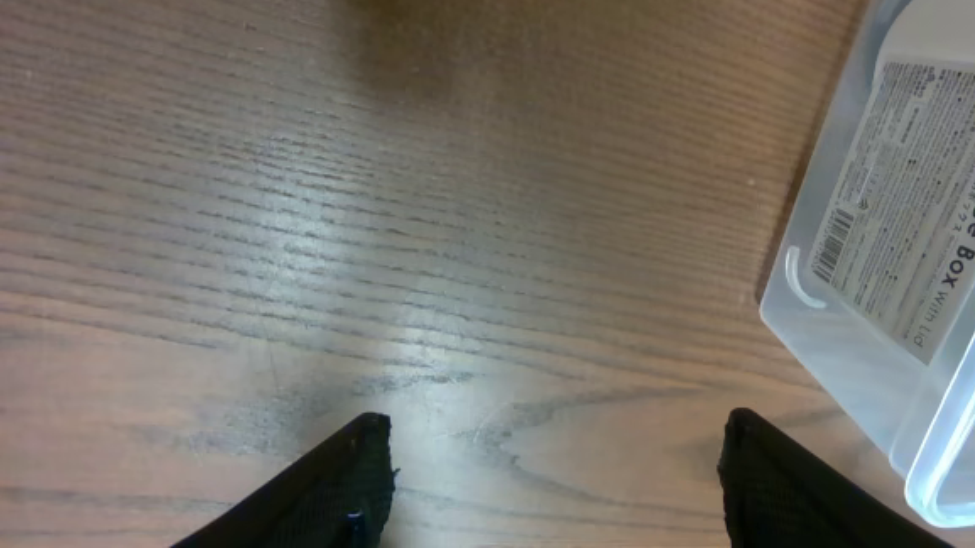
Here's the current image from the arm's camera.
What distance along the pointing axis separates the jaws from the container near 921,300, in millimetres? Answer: approx. 52 millimetres
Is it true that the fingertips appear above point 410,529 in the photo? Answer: yes
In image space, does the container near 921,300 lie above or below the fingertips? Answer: above
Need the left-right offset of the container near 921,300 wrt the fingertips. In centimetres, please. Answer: right: 9.8 centimetres
